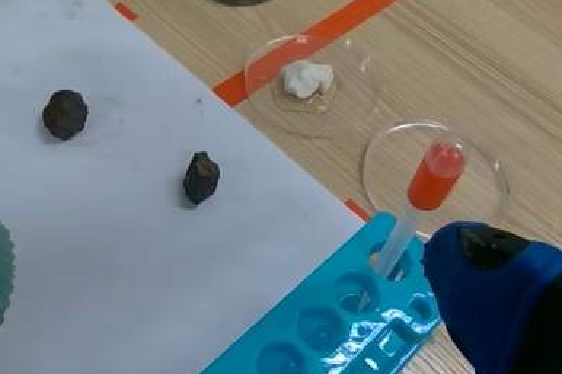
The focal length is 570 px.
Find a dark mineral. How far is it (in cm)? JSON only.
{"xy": [66, 109], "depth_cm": 32.6}
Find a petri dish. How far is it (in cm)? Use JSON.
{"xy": [328, 114], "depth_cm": 37.2}
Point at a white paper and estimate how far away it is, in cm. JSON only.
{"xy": [140, 284], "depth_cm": 29.7}
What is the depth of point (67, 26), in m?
0.383
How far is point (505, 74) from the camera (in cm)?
41.2
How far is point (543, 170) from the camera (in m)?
0.371
